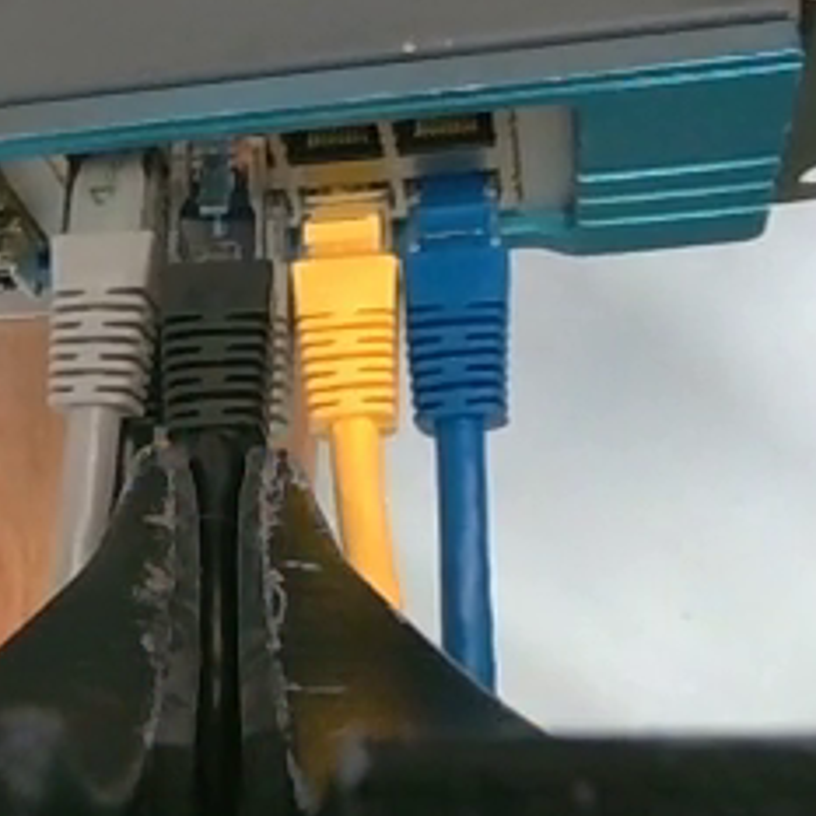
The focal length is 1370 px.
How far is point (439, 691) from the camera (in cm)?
8.2
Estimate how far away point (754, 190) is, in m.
0.175
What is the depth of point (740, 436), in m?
0.439
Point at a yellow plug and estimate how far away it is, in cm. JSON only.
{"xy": [344, 274], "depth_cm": 17.4}
